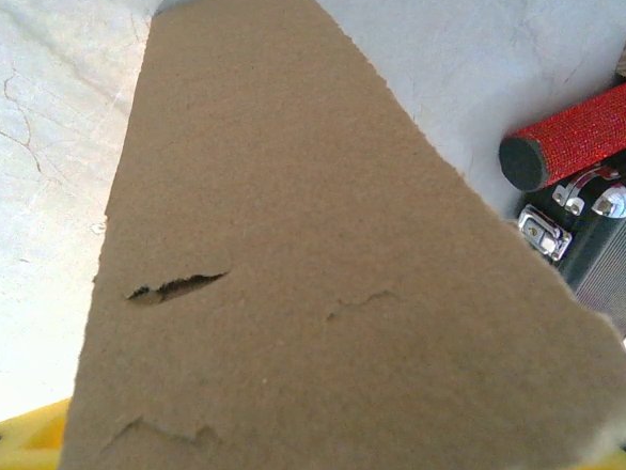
[request] Camera-to-black case at (608, 276) range? Use millimetres. Tell me briefly.
[reply] Approximately 329 millimeters.
[request] Camera-to-red tube at (587, 135) range? Use millimetres. Tell me briefly.
[reply] Approximately 254 millimeters.
[request] Camera-to-spot at (502, 215) range? Use millimetres. Tell me briefly.
[reply] Approximately 334 millimeters.
[request] Camera-to-spot at (208, 262) range? Use millimetres. Tell me briefly.
[reply] Approximately 60 millimeters.
